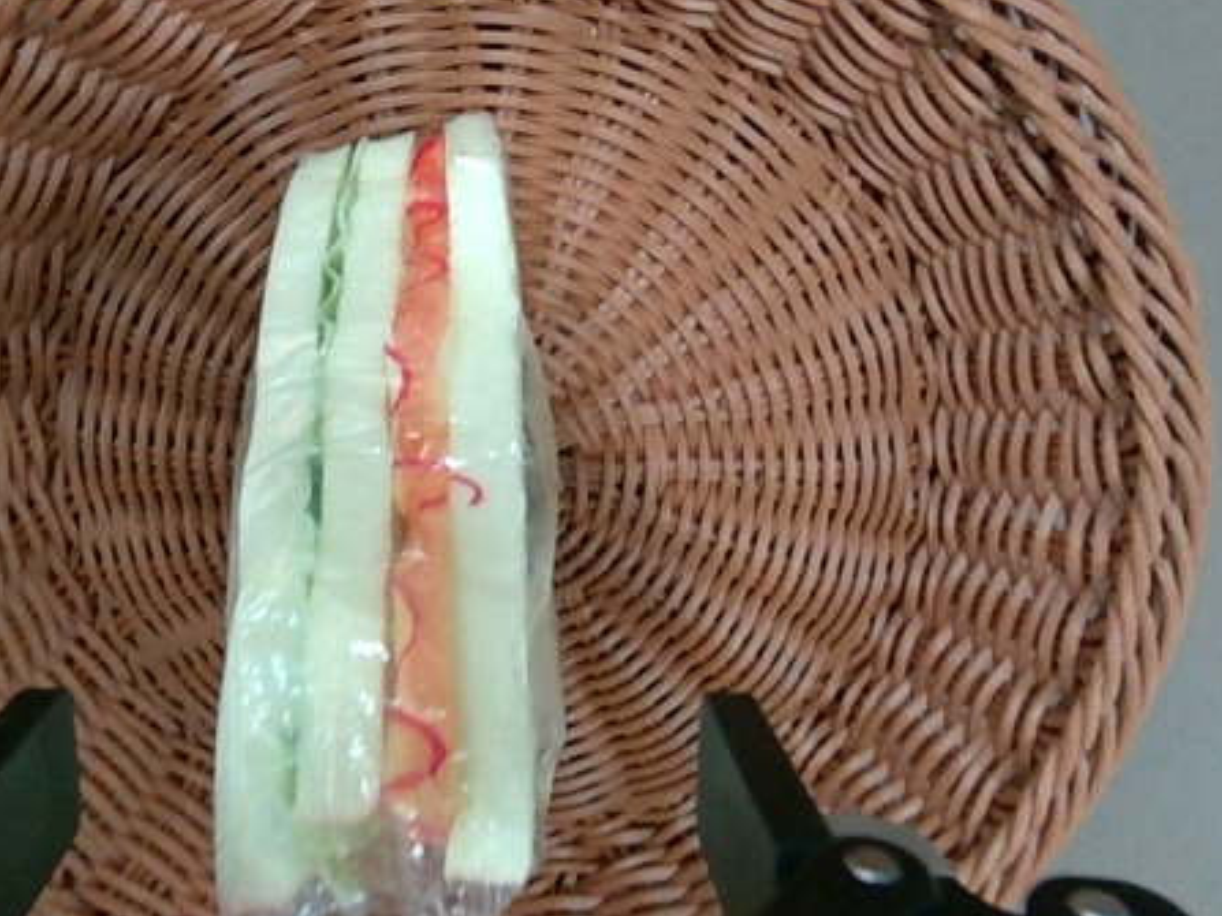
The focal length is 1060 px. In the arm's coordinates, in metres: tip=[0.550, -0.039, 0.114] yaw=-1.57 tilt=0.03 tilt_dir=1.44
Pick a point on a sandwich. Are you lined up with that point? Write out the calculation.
Sandwich: pixel (392, 550)
Spot straight below the gripper: (396, 709)
Gap right in the image ≈ -0.002 m
Gap up in the image ≈ 0.021 m
Image right, in the arm's axes = (cos(yaw), sin(yaw)) = (cos(-1.57), sin(-1.57)) = (0.001, -1.000)
Image up, in the arm's axes = (-sin(yaw), cos(yaw)) = (1.000, 0.001)
Move = gap right × image right + gap up × image up = -0.002 × (0.001, -1.000) + 0.021 × (1.000, 0.001) = (0.021, 0.002) m
New position = tip + move = (0.550, -0.039) + (0.021, 0.002) = (0.571, -0.037) m
Length of the move = √(0.021² + 0.002²) = 0.021 m
Lined up (within 0.02 m)? 0.021 ≥ 0.02, so no
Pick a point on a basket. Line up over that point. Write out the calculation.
Basket: pixel (878, 359)
Spot straight below the gripper: (396, 709)
Gap right in the image ≈ 0.105 m
Gap up in the image ≈ 0.039 m
Image right, in the arm's axes = (cos(yaw), sin(yaw)) = (cos(-1.57), sin(-1.57)) = (0.001, -1.000)
Image up, in the arm's axes = (-sin(yaw), cos(yaw)) = (1.000, 0.001)
Move = gap right × image right + gap up × image up = 0.105 × (0.001, -1.000) + 0.039 × (1.000, 0.001) = (0.039, -0.105) m
New position = tip + move = (0.550, -0.039) + (0.039, -0.105) = (0.589, -0.144) m
Length of the move = √(0.039² + (-0.105)²) = 0.112 m
Lined up before moving (within 0.02 m)? 0.112 ≥ 0.02, so no
